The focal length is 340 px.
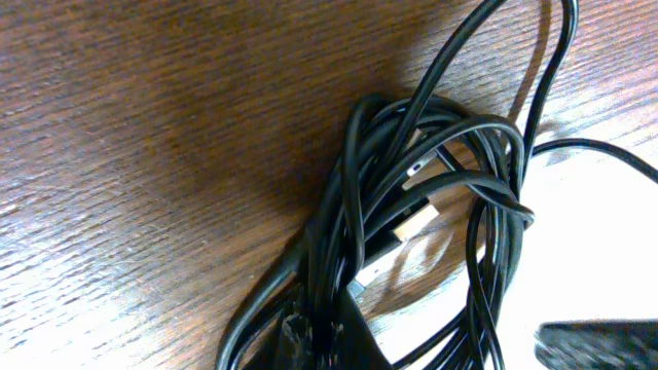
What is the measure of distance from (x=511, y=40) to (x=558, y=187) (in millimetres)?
74

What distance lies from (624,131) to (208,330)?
0.18 metres

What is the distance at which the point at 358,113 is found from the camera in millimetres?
82

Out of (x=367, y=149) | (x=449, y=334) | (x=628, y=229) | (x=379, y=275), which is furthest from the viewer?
(x=628, y=229)

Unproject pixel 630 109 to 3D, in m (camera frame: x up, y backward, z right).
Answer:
(0.031, -0.133, 0.121)

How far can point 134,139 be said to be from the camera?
0.07 m

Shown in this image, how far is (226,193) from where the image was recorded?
8.1cm

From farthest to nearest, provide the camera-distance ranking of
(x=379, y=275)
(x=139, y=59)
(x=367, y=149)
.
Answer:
(x=379, y=275)
(x=367, y=149)
(x=139, y=59)

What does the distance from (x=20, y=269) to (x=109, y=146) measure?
0.110 ft

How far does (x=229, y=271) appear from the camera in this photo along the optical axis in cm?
9.1

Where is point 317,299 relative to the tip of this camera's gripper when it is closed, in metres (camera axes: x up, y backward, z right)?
(0.005, 0.012, -0.002)

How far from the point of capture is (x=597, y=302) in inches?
8.50

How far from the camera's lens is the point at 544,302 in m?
0.18

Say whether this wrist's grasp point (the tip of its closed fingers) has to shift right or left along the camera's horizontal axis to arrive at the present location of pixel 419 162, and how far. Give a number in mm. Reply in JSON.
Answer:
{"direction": "right", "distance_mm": 27}

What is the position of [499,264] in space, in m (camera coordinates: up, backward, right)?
(-0.029, -0.122, 0.062)

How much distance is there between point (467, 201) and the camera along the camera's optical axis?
118 mm

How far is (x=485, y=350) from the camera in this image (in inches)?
5.19

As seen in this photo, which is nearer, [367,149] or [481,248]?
[367,149]

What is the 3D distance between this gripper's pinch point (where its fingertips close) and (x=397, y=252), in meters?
0.03

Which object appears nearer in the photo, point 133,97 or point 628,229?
point 133,97

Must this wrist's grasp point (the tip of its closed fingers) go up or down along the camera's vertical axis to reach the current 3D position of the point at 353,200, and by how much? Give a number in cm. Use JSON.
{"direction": "up", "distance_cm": 3.0}

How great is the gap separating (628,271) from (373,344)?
0.24 meters

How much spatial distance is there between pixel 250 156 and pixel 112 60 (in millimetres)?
32

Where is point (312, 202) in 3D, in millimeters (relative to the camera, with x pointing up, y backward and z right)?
(-5, -92, -5)

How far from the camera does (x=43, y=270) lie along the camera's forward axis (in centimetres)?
7.2

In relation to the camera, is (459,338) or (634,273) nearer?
(459,338)

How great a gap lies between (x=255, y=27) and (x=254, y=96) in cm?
1.4
